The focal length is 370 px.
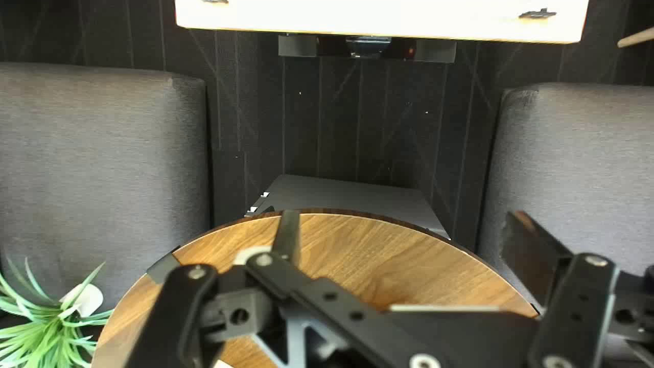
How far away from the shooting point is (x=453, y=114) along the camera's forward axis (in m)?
1.384

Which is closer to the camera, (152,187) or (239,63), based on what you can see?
(152,187)

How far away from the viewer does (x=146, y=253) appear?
1263mm

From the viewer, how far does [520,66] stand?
132.5cm

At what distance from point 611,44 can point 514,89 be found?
13.17 inches

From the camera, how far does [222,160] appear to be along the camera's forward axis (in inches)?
59.92

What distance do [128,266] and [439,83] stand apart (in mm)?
1266

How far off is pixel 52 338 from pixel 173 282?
1.422 m

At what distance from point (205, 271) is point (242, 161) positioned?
1445mm

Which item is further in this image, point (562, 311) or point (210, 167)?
point (210, 167)

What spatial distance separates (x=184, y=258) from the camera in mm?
527

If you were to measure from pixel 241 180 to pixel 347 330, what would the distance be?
4.918 ft

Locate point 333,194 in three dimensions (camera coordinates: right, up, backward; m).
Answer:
(0.013, -0.032, -1.323)

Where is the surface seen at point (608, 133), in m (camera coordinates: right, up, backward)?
(0.777, 0.146, -1.046)

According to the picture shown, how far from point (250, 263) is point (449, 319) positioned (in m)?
0.059

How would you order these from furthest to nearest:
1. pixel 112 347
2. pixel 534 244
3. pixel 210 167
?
pixel 210 167, pixel 112 347, pixel 534 244

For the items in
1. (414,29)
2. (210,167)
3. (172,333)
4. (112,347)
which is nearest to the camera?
(172,333)

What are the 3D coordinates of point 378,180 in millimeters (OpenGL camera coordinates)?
(194, 21, -1472)

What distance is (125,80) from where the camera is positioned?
1.152 meters

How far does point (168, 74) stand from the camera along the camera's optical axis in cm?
120.8

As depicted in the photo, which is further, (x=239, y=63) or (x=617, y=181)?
(x=239, y=63)

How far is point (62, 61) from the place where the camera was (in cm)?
149.6

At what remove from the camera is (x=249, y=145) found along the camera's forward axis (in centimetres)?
149.3
